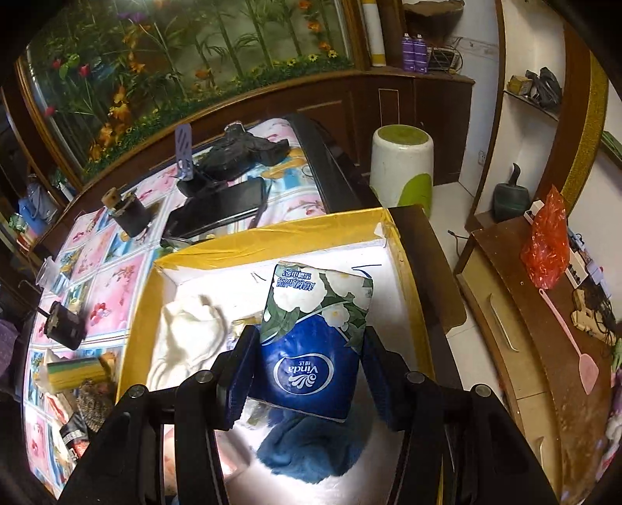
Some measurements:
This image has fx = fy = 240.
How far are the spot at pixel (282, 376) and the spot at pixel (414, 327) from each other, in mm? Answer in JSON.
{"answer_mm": 85}
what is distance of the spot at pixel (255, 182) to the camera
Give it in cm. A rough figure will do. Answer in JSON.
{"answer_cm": 32}
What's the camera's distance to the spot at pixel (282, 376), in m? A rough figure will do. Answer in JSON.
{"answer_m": 0.10}
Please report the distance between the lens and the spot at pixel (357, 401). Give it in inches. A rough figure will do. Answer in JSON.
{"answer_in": 5}
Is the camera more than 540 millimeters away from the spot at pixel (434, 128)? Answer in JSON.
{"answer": true}
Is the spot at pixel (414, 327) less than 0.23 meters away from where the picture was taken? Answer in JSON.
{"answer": true}
